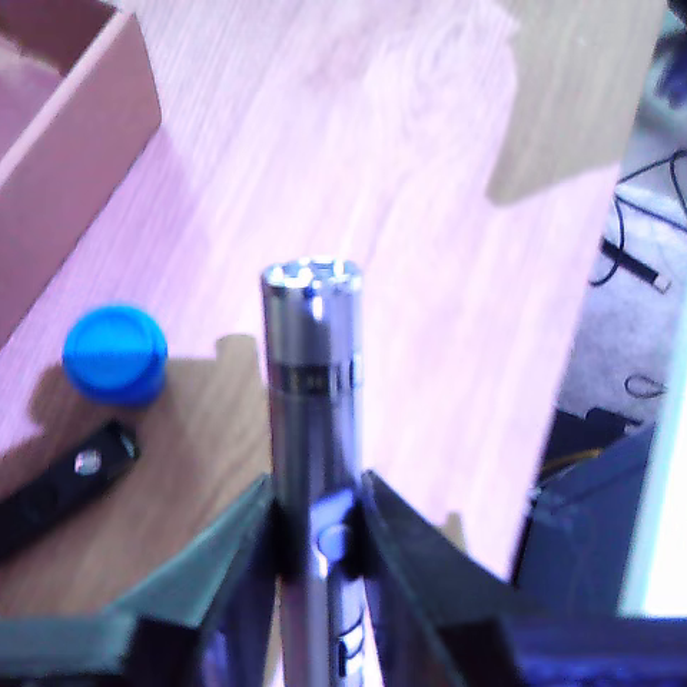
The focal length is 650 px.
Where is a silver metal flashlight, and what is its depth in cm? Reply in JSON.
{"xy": [311, 296], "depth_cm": 9.8}
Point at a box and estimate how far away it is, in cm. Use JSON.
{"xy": [0, 175], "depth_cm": 22.7}
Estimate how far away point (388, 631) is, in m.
0.10
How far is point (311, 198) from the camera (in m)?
0.30
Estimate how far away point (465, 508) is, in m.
0.26
